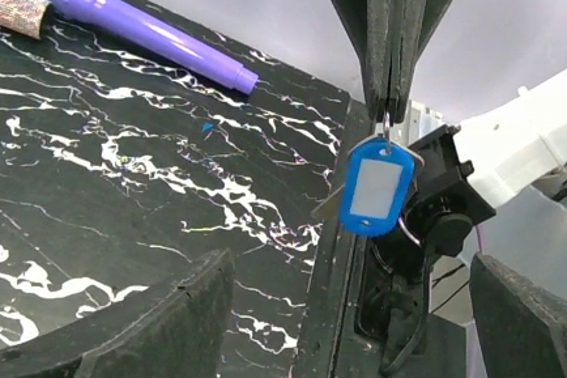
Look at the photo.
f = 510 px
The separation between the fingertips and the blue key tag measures 0.039m.
